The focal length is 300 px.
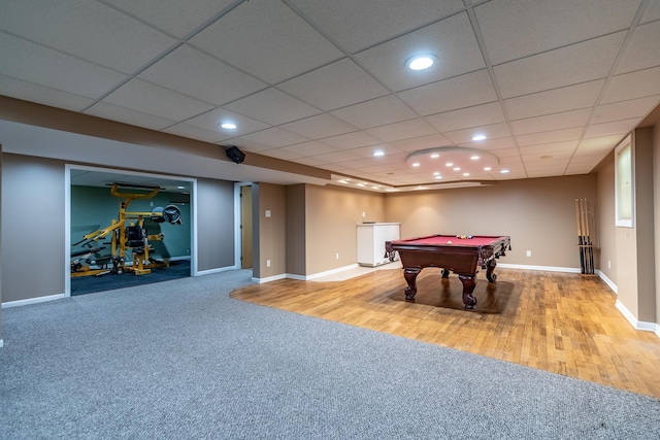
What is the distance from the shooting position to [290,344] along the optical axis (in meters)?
2.83

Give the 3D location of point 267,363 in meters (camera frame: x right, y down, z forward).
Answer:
(-0.52, 1.19, 2.47)

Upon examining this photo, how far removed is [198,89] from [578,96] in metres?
3.04

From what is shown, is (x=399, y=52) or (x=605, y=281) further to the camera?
(x=605, y=281)

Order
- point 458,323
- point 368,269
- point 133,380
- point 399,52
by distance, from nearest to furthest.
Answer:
point 399,52 → point 133,380 → point 458,323 → point 368,269

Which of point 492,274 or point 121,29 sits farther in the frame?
point 492,274

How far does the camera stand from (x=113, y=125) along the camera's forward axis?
2.96 meters

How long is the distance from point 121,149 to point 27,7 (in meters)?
2.15

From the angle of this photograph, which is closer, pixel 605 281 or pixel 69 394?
pixel 69 394

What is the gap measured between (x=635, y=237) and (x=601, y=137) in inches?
49.9

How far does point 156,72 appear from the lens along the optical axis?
203 cm

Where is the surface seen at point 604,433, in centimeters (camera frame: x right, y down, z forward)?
(151, 117, 163)

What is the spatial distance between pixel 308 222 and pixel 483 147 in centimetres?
349

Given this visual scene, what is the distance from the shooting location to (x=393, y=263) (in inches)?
325

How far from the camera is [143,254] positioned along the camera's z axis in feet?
24.7

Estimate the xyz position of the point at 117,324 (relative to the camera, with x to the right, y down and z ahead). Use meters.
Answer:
(-2.49, 1.22, 3.46)

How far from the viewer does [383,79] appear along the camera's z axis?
215cm

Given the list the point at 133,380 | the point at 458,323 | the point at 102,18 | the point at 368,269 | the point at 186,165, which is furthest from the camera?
the point at 368,269

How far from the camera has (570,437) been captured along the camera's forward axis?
160 cm

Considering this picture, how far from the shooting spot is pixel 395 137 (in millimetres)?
3613

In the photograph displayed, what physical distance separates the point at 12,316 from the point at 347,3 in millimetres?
5184

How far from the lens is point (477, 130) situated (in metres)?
3.36

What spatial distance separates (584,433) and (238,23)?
2877mm
